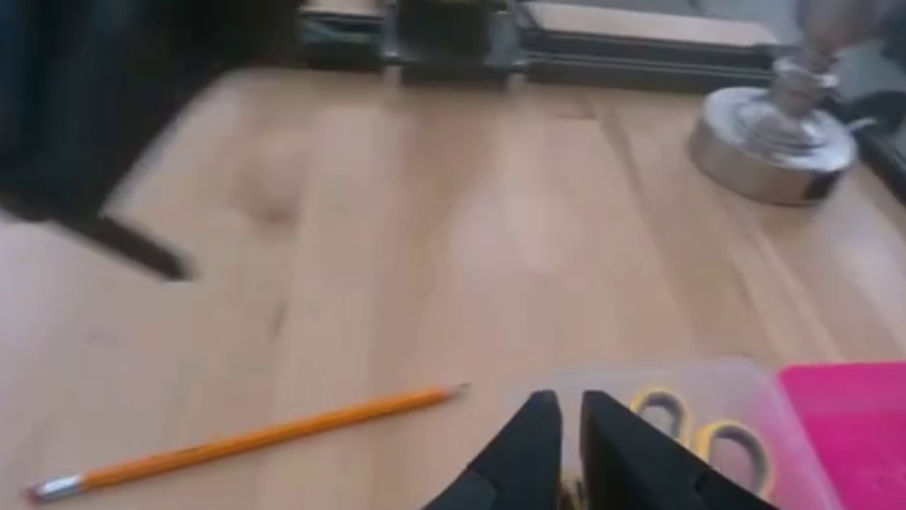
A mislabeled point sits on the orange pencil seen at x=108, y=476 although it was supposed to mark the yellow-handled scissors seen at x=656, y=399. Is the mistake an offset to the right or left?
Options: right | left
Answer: left
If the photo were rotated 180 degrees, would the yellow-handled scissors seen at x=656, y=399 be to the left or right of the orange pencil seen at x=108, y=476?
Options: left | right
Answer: left
